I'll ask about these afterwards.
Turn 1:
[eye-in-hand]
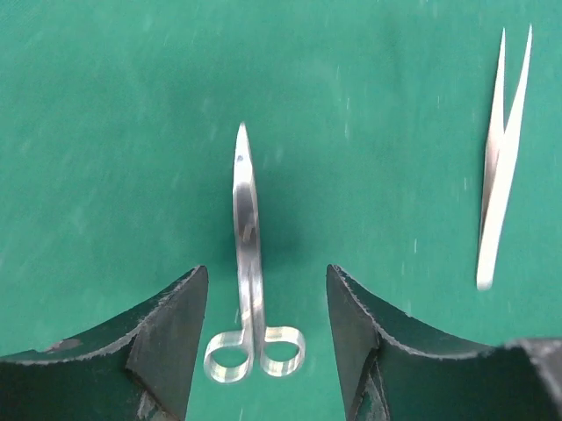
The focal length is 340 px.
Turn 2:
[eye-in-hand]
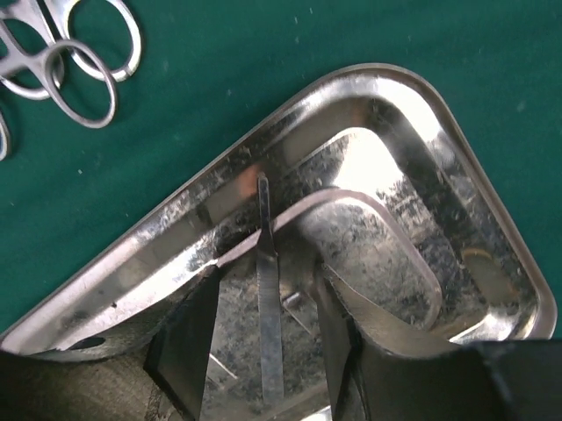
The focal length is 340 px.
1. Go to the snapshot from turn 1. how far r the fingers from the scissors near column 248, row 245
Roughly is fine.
Approximately 26 millimetres
